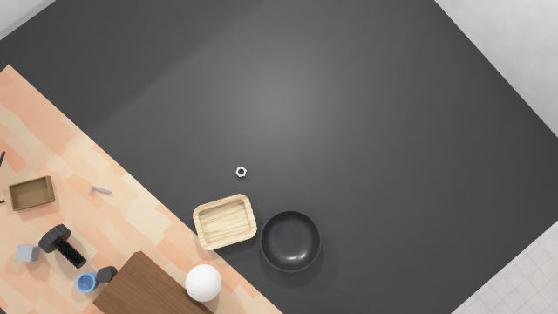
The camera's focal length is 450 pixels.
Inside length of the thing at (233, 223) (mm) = 78 mm
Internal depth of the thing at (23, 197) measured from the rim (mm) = 11 mm
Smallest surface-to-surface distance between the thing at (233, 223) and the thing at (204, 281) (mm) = 23 mm
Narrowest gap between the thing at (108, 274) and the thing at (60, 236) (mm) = 27 mm
